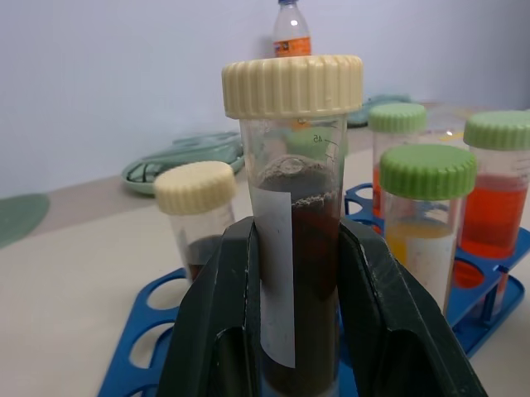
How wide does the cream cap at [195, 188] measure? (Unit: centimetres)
3.5
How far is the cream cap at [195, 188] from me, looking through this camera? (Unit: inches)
5.3
